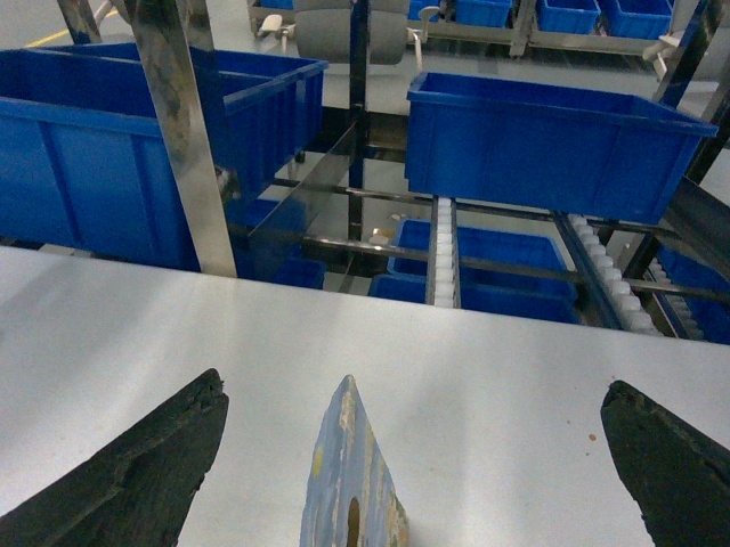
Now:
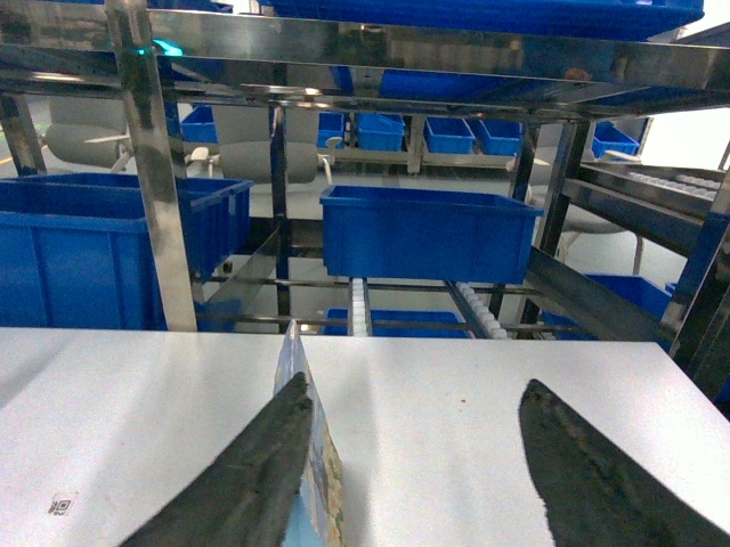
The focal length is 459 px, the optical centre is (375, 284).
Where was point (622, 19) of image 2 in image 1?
out of view
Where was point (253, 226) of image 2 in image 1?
[326, 118]
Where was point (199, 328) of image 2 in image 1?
[238, 272]
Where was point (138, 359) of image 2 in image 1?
[160, 312]
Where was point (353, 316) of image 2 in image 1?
[436, 254]
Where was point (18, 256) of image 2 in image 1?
[30, 158]
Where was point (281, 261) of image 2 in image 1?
[355, 164]
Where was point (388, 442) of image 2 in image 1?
[478, 497]
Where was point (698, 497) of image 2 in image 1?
out of view
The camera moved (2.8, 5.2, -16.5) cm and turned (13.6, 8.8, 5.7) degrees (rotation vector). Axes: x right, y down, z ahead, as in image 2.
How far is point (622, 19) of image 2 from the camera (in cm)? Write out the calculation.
In image 1: out of view, so can't triangulate
Depth ≈ 42.2 cm
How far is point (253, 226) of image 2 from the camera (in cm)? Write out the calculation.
In image 1: (326, 118)
Lens distortion: small
Without the rotation = (326, 118) rotated by (-13.6, -8.8, -5.7) degrees = (247, 239)
Disparity in y = 239 - 226 = 13 px
Pixels from centre = 239 - 284 = -45 px
Depth = (focal length * move down - pixels from centre * move ahead) / disparity = (459 * 5.2 - (-45) * (-16.5)) / 13 = (2386.8 - 742.5) / 13 = 1644.3 / 13 = 126.5 cm
